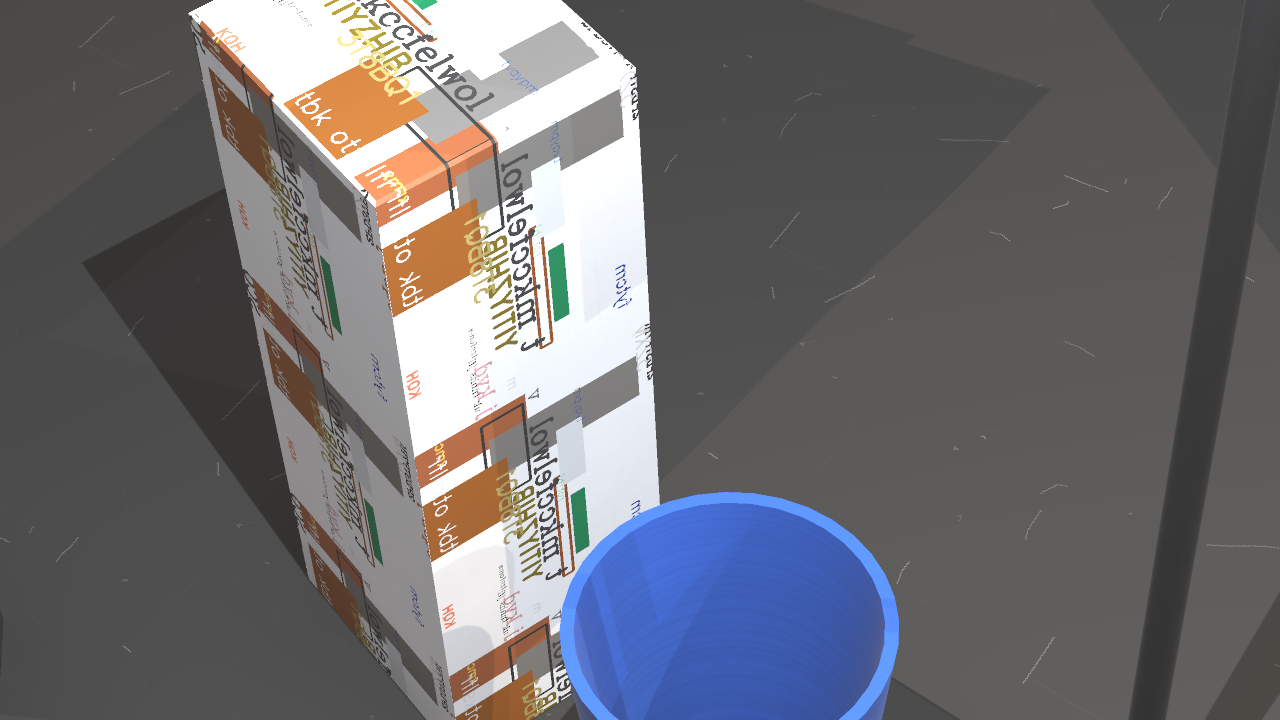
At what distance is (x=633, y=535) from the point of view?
627 millimetres

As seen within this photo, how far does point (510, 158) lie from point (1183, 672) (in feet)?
0.82

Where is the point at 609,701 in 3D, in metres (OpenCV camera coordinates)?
(-0.007, 0.077, 0.646)

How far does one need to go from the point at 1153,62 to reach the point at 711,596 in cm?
30.3

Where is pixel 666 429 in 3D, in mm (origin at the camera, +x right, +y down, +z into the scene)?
(7, 19, 788)

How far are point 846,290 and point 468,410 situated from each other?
217 mm

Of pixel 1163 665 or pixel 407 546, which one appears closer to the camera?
pixel 1163 665

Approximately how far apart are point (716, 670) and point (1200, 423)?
0.543 feet

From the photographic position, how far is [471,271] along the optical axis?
598 mm

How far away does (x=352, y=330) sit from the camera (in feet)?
2.03

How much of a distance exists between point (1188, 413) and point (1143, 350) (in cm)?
26.1

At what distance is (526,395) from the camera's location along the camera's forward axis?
637 millimetres

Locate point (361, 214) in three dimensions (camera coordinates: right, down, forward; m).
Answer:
(-0.056, -0.029, 0.575)

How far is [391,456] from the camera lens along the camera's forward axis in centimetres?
64.0

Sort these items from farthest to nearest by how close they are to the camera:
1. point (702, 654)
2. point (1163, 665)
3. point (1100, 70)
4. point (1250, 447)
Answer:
1. point (1100, 70)
2. point (1250, 447)
3. point (702, 654)
4. point (1163, 665)

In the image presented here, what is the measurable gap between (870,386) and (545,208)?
0.709 feet

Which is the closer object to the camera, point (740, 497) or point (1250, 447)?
point (740, 497)

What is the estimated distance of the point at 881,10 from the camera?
89.6 centimetres

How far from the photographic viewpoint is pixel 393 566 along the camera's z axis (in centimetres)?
68.3

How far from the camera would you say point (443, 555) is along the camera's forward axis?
0.66 metres

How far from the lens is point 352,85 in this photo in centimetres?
58.8

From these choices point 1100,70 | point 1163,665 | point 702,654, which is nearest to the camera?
point 1163,665
